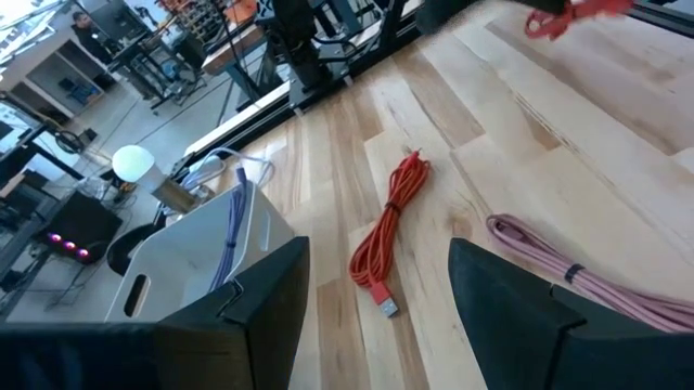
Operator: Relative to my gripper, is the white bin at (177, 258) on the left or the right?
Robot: Should be left.
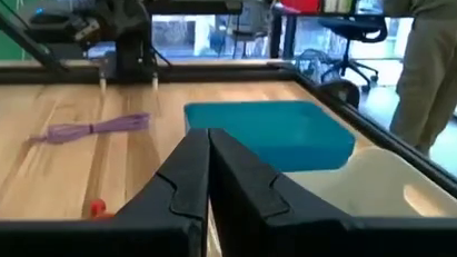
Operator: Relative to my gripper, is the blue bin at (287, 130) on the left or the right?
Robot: Should be right.
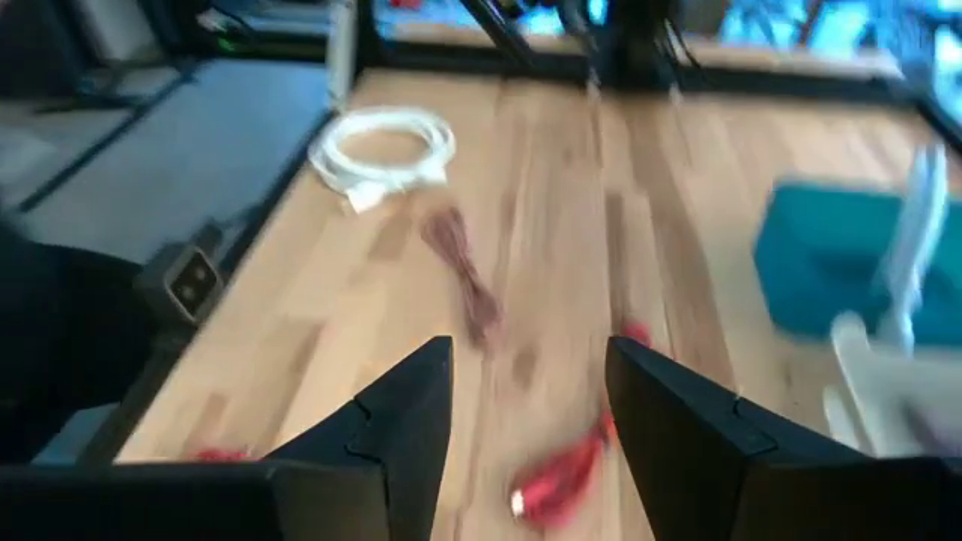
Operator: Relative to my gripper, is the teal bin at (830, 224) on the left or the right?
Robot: Should be right.
